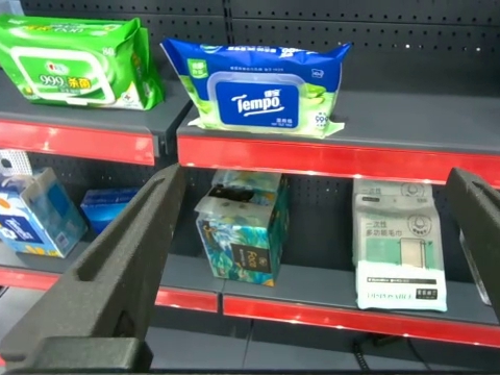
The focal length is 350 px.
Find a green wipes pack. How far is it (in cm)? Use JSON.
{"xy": [76, 61], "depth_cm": 41.7}
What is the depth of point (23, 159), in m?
0.661
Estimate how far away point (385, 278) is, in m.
0.671
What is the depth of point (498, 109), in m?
0.482
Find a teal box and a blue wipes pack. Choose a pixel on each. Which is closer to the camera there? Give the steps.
Teal box: at (23, 203), depth ≈ 64.9 cm
Blue wipes pack: at (264, 89), depth ≈ 38.1 cm
Depths: 38.1 < 64.9
Closer to the camera: blue wipes pack
